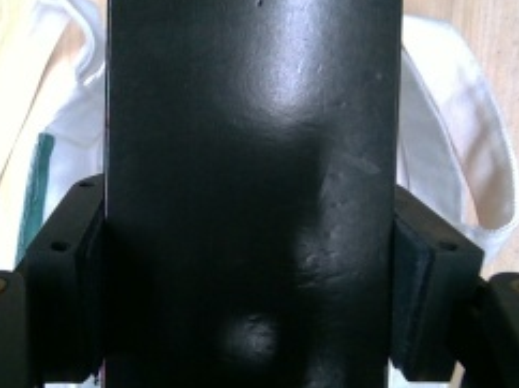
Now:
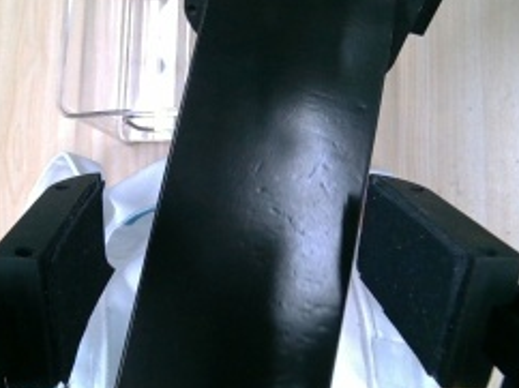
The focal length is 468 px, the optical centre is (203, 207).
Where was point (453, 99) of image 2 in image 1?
out of view
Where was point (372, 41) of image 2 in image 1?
moved
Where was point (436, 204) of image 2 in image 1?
on the gripper
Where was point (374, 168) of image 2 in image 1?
[422, 21]
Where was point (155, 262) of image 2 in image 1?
moved
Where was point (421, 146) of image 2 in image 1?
out of view
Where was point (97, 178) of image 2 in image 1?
moved
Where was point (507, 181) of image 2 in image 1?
out of view
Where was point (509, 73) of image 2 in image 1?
out of view
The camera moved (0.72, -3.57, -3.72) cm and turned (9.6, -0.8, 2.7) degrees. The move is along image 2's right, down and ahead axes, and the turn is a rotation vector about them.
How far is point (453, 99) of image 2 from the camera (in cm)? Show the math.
Same point in image 1: out of view, so can't triangulate
Depth by eye: about 27.9 cm
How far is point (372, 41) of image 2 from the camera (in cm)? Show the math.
Same point in image 1: it moved, so can't triangulate
Depth by eye: about 11.1 cm
